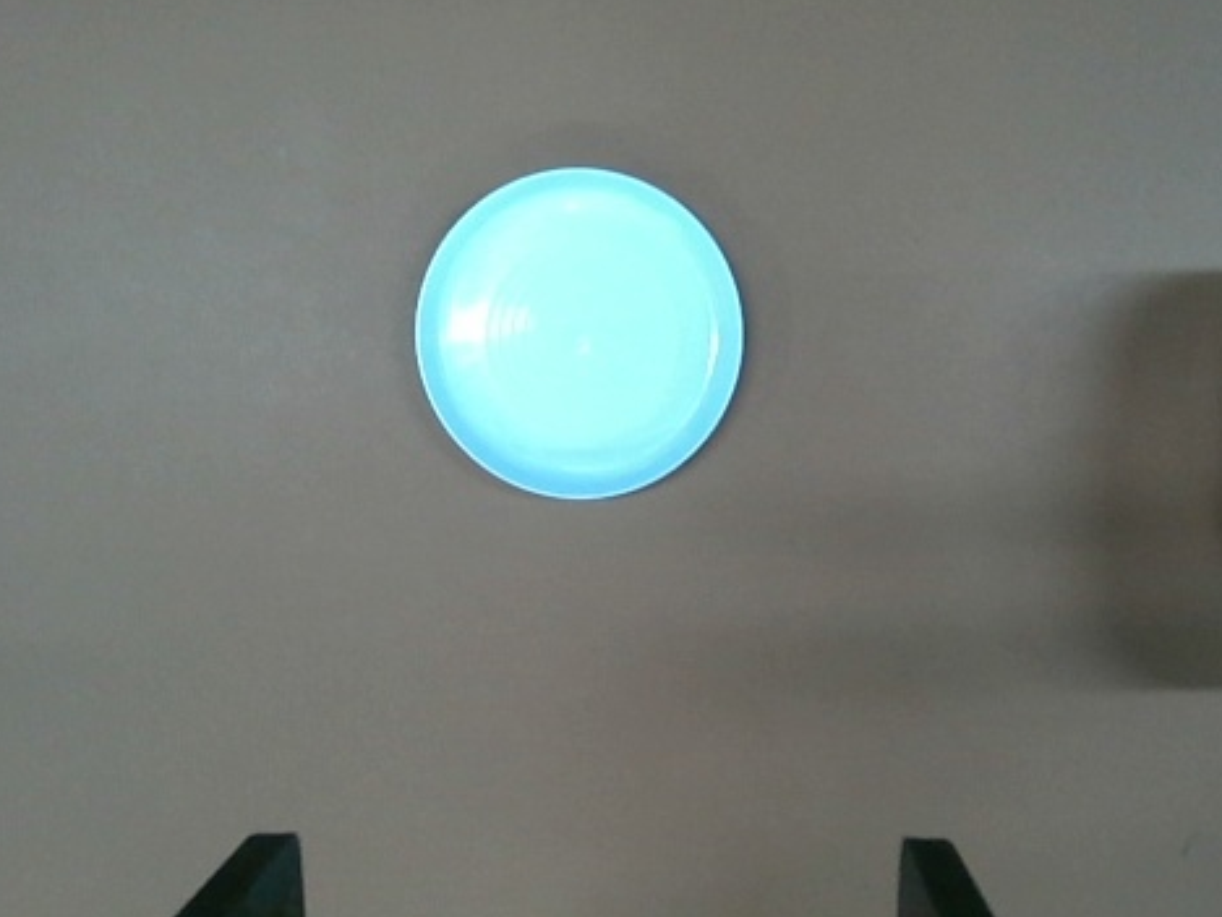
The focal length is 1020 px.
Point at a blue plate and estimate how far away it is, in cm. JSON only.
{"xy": [580, 335], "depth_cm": 58.7}
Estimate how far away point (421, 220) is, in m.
0.582
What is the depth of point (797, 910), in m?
0.640
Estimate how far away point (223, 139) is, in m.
0.573
